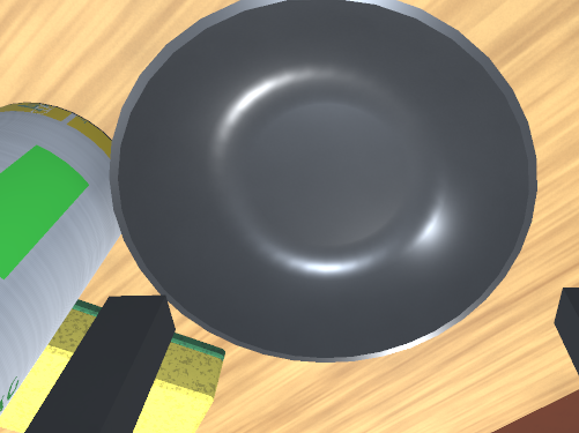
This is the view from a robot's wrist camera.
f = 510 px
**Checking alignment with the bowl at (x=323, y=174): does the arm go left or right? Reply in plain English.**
To grasp the bowl, the jaws have to slide left.

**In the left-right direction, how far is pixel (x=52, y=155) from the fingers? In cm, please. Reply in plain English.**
Relative to the jaws, the side-to-side position of pixel (x=52, y=155) is 10.4 centimetres to the left.

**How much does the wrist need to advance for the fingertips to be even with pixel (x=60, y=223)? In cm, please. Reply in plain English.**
In the pointing direction, the distance still to close between the jaws and pixel (x=60, y=223) is 4.1 centimetres.

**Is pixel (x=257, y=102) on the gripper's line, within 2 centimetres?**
No

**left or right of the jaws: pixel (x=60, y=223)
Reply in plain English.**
Relative to my fingers, pixel (x=60, y=223) is on my left.

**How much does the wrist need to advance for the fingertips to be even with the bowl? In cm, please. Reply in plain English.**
The bowl lies ahead of the gripper tips, along the gripper axis, by 9.7 centimetres.

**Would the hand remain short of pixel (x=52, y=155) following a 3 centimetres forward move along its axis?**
Yes

